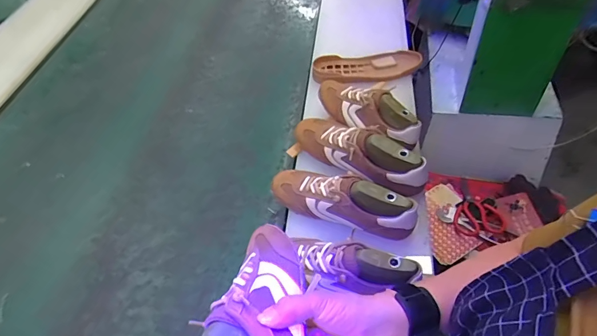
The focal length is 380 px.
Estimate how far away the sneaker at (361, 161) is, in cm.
71.3
